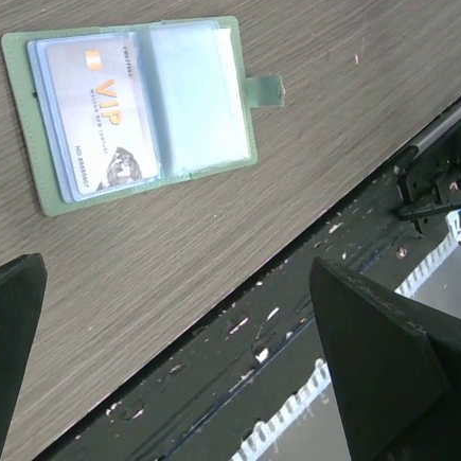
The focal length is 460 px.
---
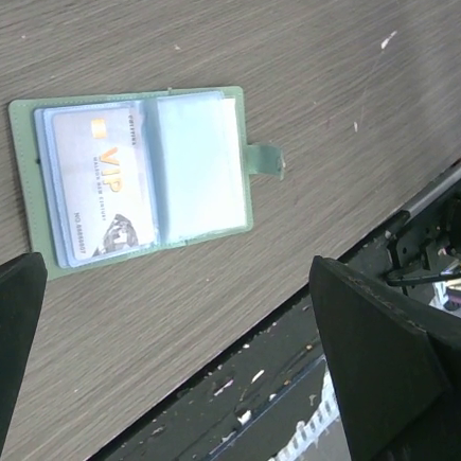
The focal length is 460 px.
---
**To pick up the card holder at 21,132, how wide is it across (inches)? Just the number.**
4.0

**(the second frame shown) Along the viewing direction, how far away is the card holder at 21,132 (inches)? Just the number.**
10.1

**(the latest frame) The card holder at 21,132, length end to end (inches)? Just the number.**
6.8

